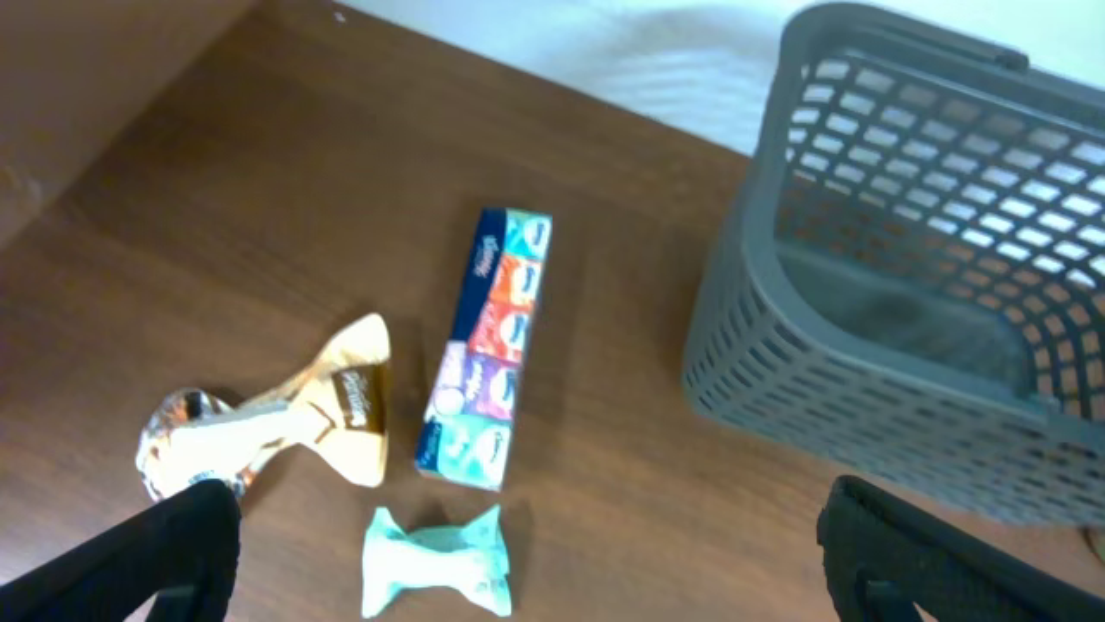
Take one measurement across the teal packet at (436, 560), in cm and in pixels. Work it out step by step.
Real size ≈ 11.5 cm
Opposite edges: (362, 562), (507, 560)
Size in pixels = √((507 - 362)² + (562 - 560)²) = 145 px
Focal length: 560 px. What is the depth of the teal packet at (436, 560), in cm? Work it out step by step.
Distance = focal length × real size / size in pixels = 560 × 11.5 / 145 = 44.4 cm
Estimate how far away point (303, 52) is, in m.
0.703
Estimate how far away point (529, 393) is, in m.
0.547
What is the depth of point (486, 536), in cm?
45.2
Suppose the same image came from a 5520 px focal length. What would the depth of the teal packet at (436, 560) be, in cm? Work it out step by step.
Distance = focal length × real size / size in pixels = 5520 × 11.5 / 145 = 437.8 cm
